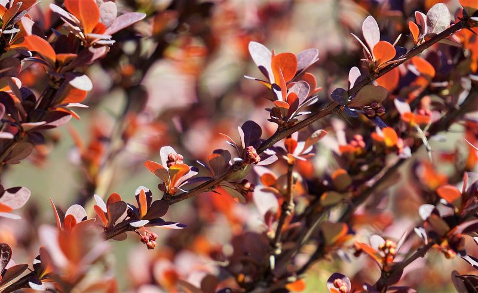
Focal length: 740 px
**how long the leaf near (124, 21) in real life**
0.9 inches

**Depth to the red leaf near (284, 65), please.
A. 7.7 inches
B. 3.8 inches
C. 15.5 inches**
C

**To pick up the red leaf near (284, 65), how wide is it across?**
0.5 inches

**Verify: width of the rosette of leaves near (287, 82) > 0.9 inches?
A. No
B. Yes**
B

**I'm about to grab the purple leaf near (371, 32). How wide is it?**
0.4 inches

